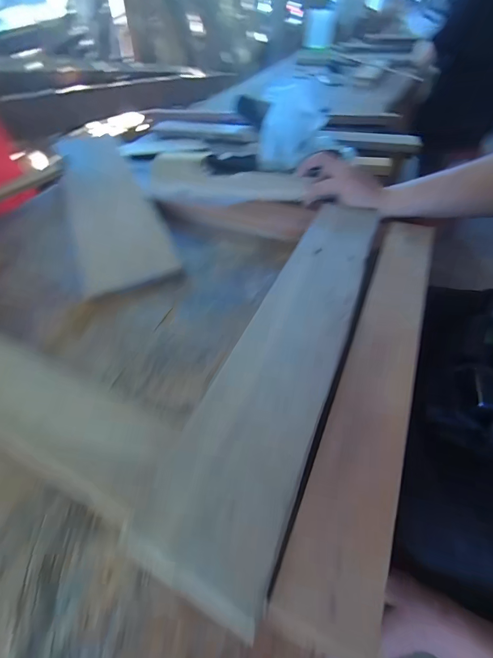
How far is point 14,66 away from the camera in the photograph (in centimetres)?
143.6

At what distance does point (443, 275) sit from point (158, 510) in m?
1.79

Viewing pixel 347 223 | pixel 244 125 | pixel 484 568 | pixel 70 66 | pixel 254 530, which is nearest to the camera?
pixel 254 530

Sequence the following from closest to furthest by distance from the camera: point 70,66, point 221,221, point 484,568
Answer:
point 484,568 → point 221,221 → point 70,66

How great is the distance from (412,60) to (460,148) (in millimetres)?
450

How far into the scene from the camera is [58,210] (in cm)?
50.0

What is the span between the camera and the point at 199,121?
825 mm

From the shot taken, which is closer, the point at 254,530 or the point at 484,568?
the point at 254,530

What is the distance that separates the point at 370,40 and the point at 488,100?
0.65 meters

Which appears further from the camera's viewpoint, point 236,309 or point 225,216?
point 225,216

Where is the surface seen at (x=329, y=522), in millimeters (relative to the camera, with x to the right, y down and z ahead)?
(52, 121, 197)

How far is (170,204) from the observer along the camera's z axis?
522mm

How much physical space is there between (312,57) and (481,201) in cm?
154.5

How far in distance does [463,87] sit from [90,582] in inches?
82.29

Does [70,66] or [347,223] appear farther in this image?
[70,66]

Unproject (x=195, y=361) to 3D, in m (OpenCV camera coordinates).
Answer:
(-0.056, 0.035, 0.340)

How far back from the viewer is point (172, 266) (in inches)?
17.11

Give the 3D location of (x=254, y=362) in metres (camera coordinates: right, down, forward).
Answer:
(0.007, 0.029, 0.273)

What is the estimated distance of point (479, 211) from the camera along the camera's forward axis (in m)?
0.44

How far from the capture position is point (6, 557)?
22.5 cm

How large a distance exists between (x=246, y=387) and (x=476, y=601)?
35.1 centimetres

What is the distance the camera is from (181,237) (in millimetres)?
480

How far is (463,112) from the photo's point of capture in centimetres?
151.6
